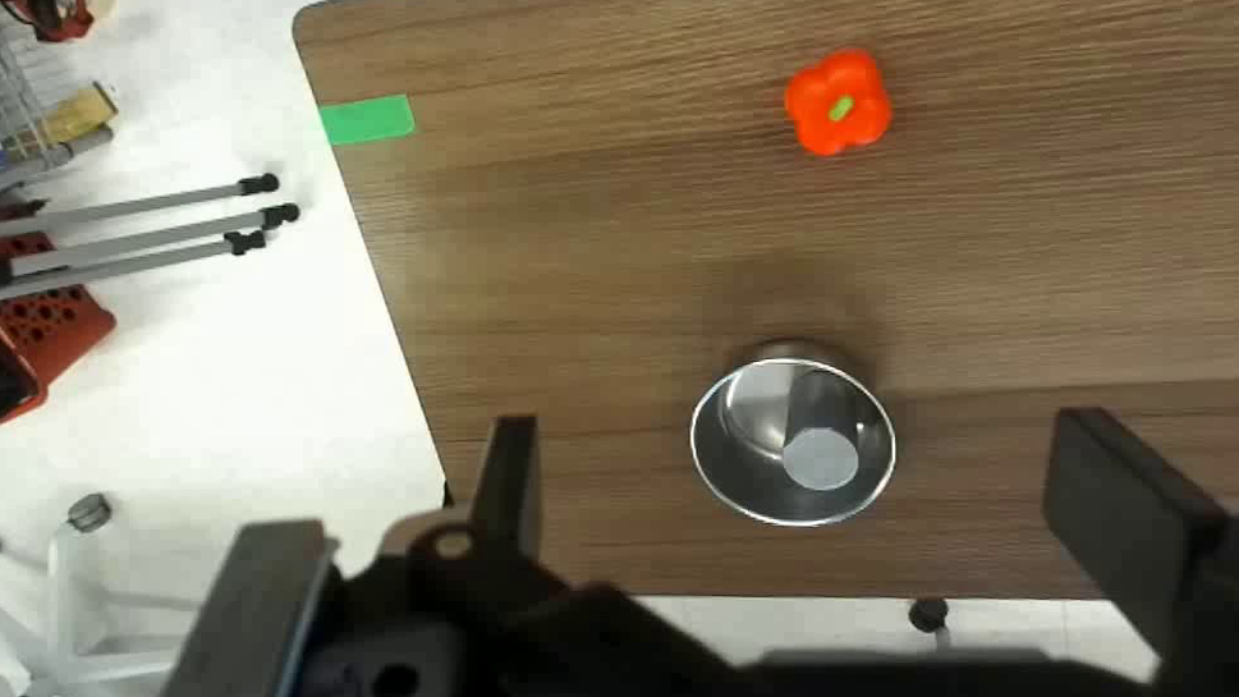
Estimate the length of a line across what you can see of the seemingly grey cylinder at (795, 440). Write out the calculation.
Real size ~ 11.2 cm
Edge pixels: (727, 502), (862, 381)
Apparent size = sqrt((862 - 727)**2 + (502 - 381)**2) = 181 px
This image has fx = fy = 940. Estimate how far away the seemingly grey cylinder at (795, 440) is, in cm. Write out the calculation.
Depth = focal length * real size / apparent size = 940 * 11.2 / 181 = 58.2 cm
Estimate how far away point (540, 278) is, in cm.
59.5
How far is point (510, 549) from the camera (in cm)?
11.4
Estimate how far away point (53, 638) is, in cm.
197.2
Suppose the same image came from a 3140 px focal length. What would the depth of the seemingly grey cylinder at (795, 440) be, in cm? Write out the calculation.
Depth = focal length * real size / apparent size = 3140 * 11.2 / 181 = 194.3 cm
